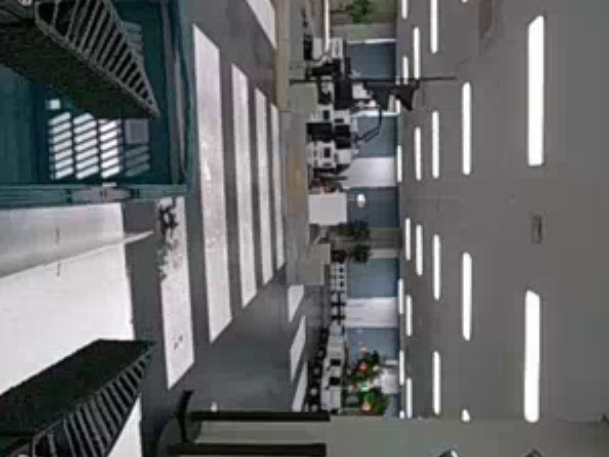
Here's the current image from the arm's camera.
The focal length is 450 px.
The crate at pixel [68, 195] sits 27.1 centimetres from the camera.
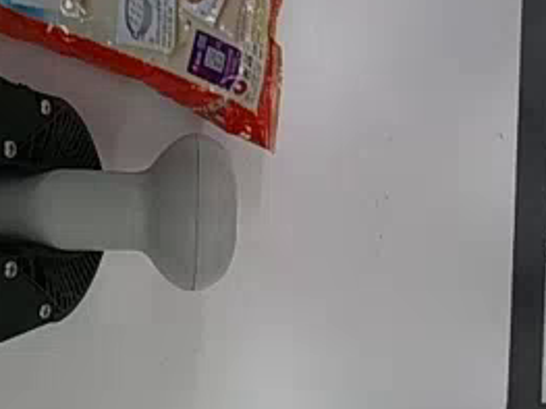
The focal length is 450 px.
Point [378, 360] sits 39.5 centimetres from the camera.
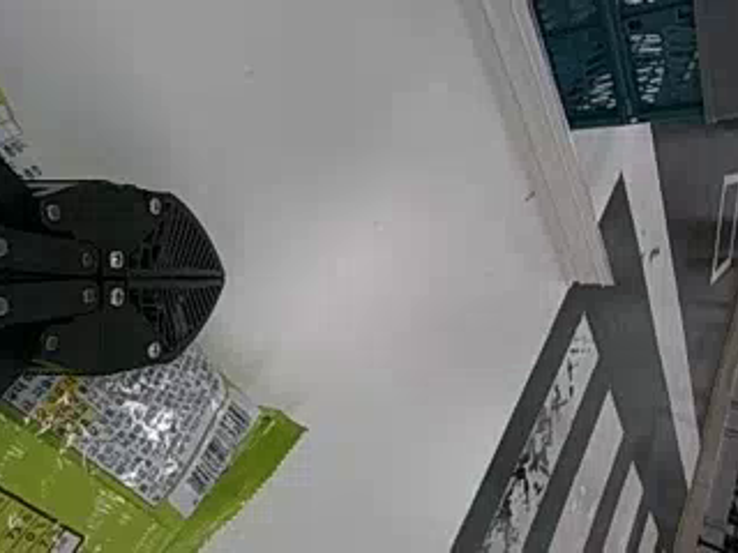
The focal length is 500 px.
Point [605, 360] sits 290.4 centimetres from the camera.
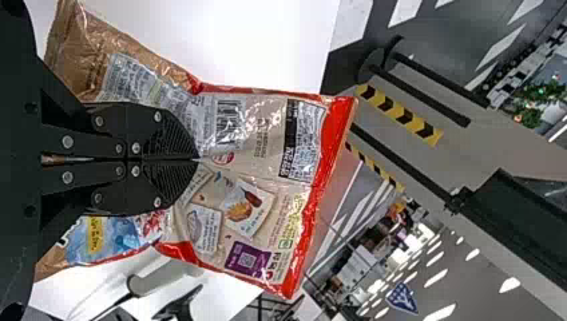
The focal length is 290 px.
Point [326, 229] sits 569.9 centimetres from the camera.
